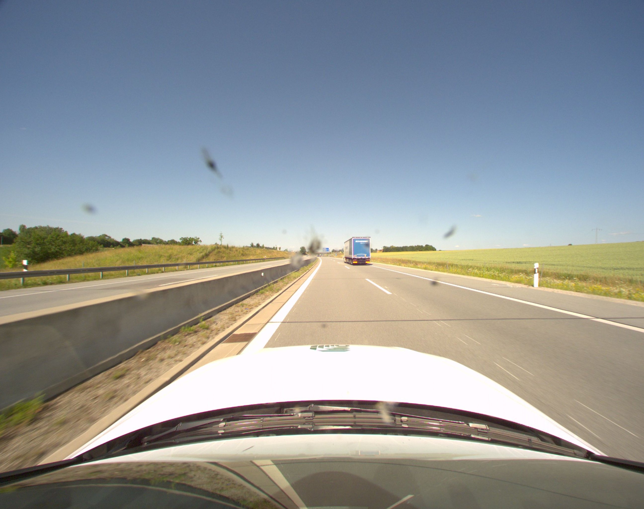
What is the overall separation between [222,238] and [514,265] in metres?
65.1

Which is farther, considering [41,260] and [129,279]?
[41,260]

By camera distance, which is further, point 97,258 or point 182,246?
point 182,246

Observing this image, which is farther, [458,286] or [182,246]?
[182,246]

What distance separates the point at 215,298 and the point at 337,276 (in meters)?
11.1

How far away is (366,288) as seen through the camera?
1076 centimetres

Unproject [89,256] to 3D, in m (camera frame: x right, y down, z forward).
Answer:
(-42.36, 0.61, 43.07)

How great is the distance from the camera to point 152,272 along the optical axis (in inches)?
819

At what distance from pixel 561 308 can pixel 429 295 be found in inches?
136

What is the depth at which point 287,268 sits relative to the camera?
18114 millimetres

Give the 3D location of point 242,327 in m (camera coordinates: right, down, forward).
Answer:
(-1.87, 1.64, 5.38)

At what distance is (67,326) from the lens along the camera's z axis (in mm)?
2881

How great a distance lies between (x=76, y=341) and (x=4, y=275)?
14.4 meters

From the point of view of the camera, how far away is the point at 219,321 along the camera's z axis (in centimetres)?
556

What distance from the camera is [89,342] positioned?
3.10m

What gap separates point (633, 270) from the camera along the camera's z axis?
26.6m

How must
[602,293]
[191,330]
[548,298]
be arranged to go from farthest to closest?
[602,293]
[548,298]
[191,330]

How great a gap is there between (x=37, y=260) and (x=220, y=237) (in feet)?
107

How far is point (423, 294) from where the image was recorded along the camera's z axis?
9.03 m

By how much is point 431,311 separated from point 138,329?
20.6 feet

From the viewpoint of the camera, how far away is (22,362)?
2.43m

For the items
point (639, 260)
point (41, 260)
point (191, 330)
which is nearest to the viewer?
point (191, 330)

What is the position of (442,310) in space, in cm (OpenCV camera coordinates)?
(309, 151, 643)
